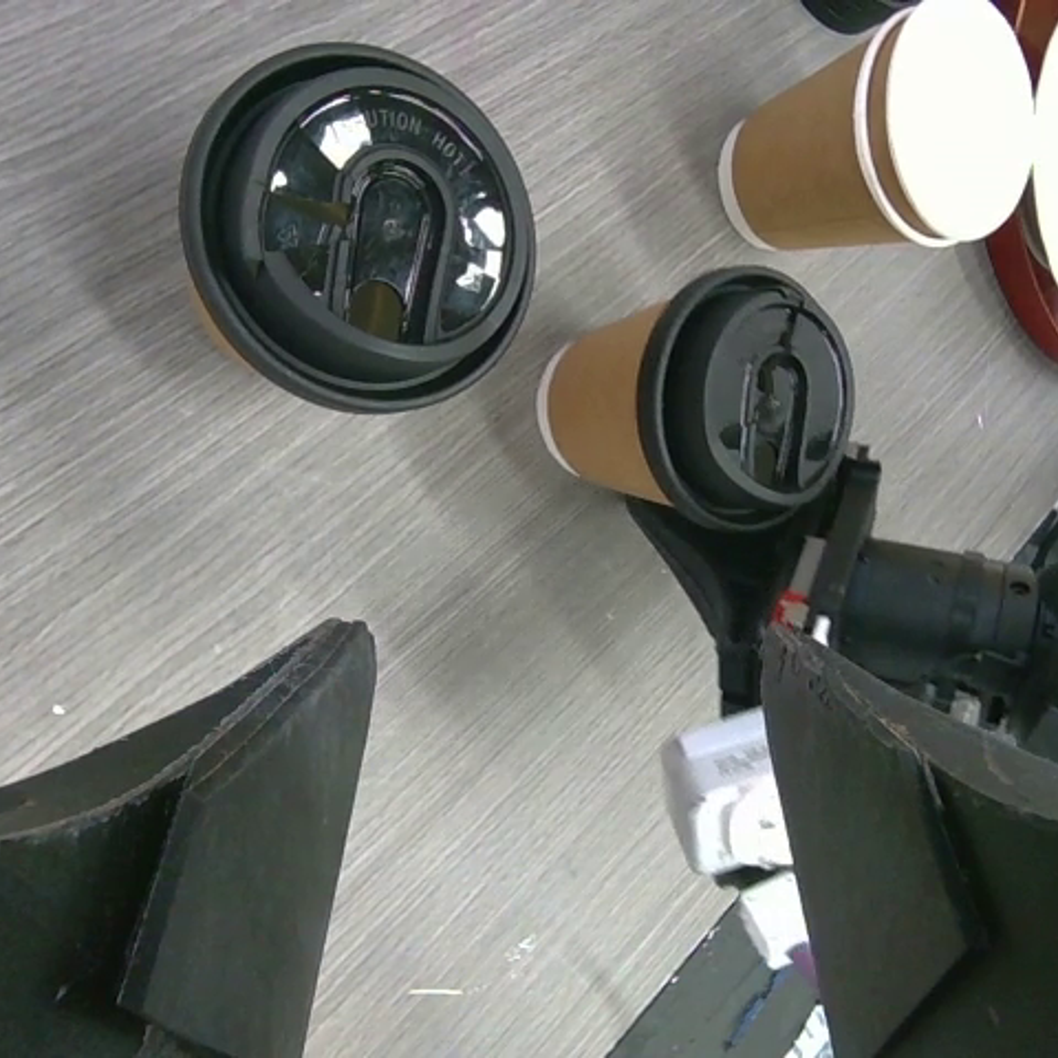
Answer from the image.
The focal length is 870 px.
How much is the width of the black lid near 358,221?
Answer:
approximately 8.3 centimetres
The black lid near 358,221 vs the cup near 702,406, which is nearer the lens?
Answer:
the black lid
